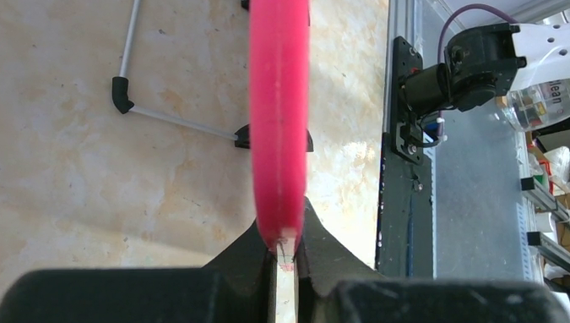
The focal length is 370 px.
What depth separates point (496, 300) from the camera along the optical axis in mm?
32

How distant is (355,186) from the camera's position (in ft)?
1.388

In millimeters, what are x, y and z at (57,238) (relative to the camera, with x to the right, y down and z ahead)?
(-137, 46, 219)

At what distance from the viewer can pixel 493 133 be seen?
77.7 centimetres

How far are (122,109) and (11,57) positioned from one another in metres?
0.070

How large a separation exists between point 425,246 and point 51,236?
1.418 feet

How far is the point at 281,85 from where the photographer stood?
6.0cm

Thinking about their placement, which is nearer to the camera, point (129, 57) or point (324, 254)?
point (324, 254)

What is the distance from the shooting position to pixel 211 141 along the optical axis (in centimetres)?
30.5

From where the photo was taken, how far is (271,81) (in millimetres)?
60

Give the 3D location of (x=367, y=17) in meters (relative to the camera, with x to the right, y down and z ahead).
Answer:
(0.121, -0.210, 0.527)

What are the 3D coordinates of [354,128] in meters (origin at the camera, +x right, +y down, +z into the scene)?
(0.084, -0.040, 0.445)

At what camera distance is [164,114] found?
280 mm

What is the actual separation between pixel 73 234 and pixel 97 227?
0.048 feet

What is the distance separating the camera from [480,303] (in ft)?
0.103

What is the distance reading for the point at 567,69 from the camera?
16.13 inches

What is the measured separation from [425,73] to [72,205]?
446 millimetres

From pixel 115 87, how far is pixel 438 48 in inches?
22.45

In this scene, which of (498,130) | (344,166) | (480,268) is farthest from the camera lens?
(498,130)

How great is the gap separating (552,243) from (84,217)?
0.937 meters

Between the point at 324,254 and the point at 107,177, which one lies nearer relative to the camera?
the point at 324,254

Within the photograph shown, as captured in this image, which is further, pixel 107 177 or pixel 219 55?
pixel 219 55

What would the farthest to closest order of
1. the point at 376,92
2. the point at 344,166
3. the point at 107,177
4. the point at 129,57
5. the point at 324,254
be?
the point at 376,92
the point at 344,166
the point at 129,57
the point at 107,177
the point at 324,254
